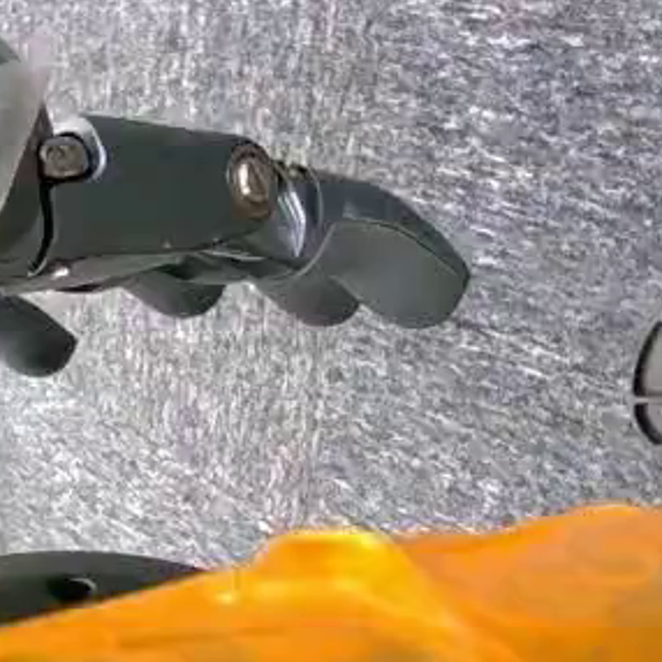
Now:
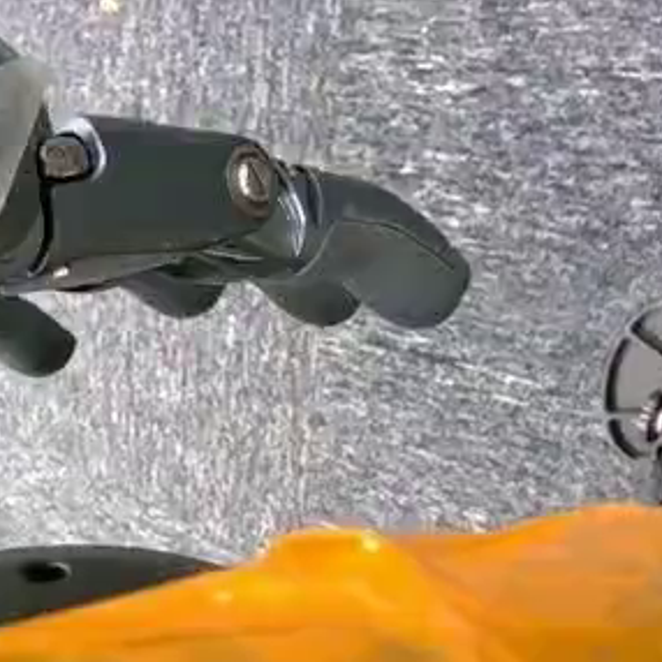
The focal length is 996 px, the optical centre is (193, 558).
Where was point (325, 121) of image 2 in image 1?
[369, 66]
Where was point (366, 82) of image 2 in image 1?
[416, 28]
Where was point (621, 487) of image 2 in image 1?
[640, 471]
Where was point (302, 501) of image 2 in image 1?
[313, 455]
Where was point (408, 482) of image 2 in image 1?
[424, 447]
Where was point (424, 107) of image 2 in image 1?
[474, 60]
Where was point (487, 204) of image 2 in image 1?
[530, 168]
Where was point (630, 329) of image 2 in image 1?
out of view
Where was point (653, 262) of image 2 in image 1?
out of view
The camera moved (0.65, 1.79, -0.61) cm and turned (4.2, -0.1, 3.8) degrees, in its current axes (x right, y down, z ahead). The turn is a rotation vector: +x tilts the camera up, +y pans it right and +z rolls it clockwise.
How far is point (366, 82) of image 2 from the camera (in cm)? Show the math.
Match in image 1: (416, 28)
Lens distortion: small
With the camera's turn undone = (416, 28) rotated by (-4.2, 0.1, -3.8) degrees = (378, 105)
Shift in y = 105 - 82 = 23 px
Pixels from centre = 105 - 558 = -453 px
Depth = (focal length * move down - pixels from centre * move ahead) / shift = (996 * 1.79 - (-453) * (-0.61)) / 23 = (1782.84 - 276.33) / 23 = 1506.51 / 23 = 65.5 cm
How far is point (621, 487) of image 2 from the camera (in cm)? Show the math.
Match in image 1: (640, 471)
Lens distortion: small
With the camera's turn undone = (640, 471) rotated by (-4.2, 0.1, -3.8) degrees = (636, 515)
Shift in y = 515 - 487 = 28 px
Pixels from centre = 515 - 558 = -43 px
Depth = (focal length * move down - pixels from centre * move ahead) / shift = (996 * 1.79 - (-43) * (-0.61)) / 28 = (1782.84 - 26.23) / 28 = 1756.61 / 28 = 62.7 cm
